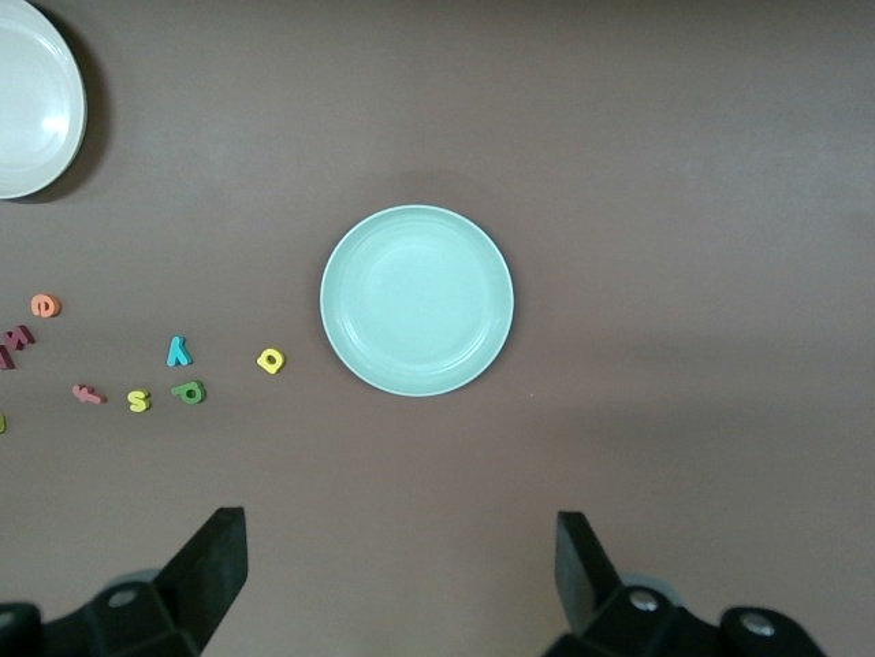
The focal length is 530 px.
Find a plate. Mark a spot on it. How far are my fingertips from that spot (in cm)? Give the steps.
Where the fingertips would meet: pixel (406, 523), depth: about 16.4 cm
Plate: pixel (417, 288), depth: about 56.2 cm
Ahead = object depth - fingertip depth = 56.2 - 16.4 = 39.8 cm
Right of the fingertips: about -1.4 cm
Down from the fingertips: about -10.5 cm
Straight-line distance = sqrt(ahead^2 + right^2 + down^2) = sqrt(39.8^2 + (-1.4)^2 + (-10.5)^2) = 41.2 cm
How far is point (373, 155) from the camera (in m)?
0.542
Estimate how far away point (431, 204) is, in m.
0.550
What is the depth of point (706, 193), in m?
0.539
